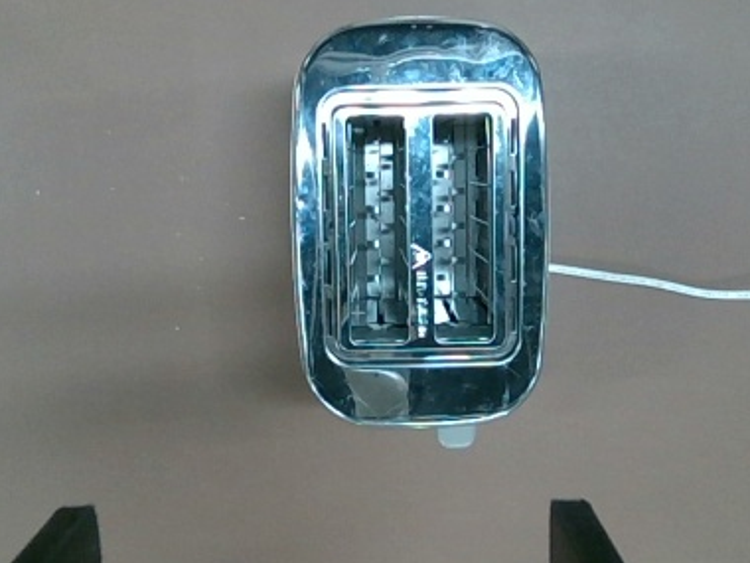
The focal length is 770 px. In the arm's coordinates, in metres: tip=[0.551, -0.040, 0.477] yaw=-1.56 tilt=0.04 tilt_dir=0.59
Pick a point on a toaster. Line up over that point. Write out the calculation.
Toaster: pixel (421, 247)
Spot straight below the gripper: (365, 292)
Error right in the image ≈ 0.035 m
Error up in the image ≈ 0.029 m
Image right, in the arm's axes = (cos(yaw), sin(yaw)) = (cos(-1.56), sin(-1.56)) = (0.011, -1.000)
Image up, in the arm's axes = (-sin(yaw), cos(yaw)) = (1.000, 0.011)
Move = error right × image right + error up × image up = 0.035 × (0.011, -1.000) + 0.029 × (1.000, 0.011) = (0.029, -0.035) m
Target = tip + move = (0.551, -0.040) + (0.029, -0.035) = (0.580, -0.075) m
Length of the move = √(0.029² + (-0.035)²) = 0.045 m
Lined up before the move (within 0.02 m)? 0.045 ≥ 0.02, so no
